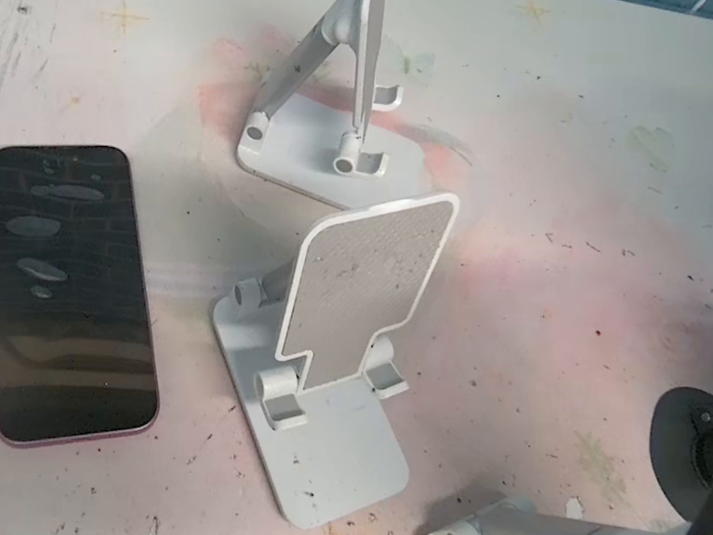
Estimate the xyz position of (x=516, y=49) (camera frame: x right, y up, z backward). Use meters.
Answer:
(0.114, 0.152, -0.519)

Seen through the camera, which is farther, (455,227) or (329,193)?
(455,227)

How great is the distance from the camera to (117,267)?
29.4cm

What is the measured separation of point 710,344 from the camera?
17.05 inches

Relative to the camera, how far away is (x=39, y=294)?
27.2 cm

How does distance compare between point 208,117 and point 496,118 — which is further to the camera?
point 496,118

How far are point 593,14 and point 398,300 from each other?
41.4cm

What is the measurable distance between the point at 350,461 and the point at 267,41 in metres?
0.267

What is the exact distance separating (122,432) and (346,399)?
108mm

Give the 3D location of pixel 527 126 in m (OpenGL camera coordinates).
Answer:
(0.114, 0.090, -0.478)

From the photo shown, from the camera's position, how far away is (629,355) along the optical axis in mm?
404

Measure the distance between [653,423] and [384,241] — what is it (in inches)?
9.11

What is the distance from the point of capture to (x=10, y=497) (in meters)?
0.234

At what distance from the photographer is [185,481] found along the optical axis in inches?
10.48

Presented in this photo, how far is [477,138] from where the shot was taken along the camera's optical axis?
1.485 ft

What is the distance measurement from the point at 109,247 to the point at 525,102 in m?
0.323

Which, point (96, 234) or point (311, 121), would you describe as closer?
point (96, 234)

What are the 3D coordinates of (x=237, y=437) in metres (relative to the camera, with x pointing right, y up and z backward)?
(-0.057, -0.075, -0.286)

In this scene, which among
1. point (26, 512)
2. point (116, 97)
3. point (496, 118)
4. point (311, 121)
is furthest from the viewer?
point (496, 118)

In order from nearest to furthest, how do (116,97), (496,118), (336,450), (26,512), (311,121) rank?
(26,512)
(336,450)
(116,97)
(311,121)
(496,118)

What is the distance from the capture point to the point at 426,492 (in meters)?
0.310

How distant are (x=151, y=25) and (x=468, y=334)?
10.49 inches

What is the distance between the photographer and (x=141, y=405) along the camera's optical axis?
268mm
